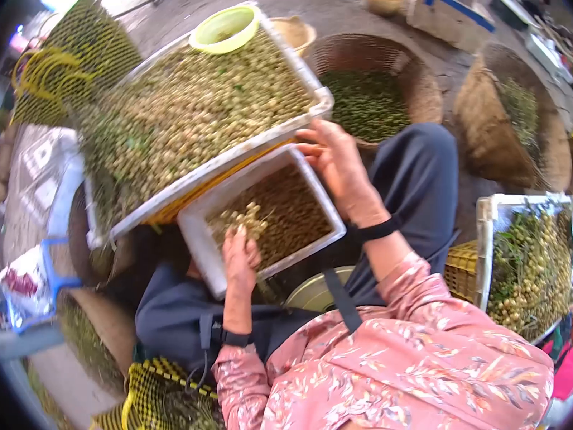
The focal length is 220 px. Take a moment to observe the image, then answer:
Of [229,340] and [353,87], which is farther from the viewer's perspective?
[353,87]

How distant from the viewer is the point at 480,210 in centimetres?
40.8

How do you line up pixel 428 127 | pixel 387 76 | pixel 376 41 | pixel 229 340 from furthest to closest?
pixel 387 76, pixel 376 41, pixel 229 340, pixel 428 127

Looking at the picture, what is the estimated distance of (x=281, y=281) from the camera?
0.807 meters

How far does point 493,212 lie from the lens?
0.351 meters

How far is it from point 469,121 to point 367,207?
663 mm

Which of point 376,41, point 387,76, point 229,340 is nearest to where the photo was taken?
point 229,340

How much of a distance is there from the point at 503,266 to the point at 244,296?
2.130 feet

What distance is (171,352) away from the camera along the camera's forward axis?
34.3 cm

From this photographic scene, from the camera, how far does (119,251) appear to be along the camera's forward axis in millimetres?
657

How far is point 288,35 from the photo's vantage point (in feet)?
2.396

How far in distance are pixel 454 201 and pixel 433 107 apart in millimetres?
560

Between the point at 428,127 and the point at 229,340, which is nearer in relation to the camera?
the point at 428,127

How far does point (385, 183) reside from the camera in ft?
1.233

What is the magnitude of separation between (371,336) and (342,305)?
0.117m

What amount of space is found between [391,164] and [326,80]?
1.984 feet

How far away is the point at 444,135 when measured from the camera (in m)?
0.295

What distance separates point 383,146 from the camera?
0.371 meters

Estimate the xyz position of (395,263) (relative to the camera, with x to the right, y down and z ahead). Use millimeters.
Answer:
(169, 77, 309)

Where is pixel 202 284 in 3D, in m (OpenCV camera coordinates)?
(-0.252, 0.206, 0.596)

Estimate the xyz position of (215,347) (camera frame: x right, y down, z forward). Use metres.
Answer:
(-0.129, 0.235, 0.327)

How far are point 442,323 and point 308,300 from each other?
35.2cm
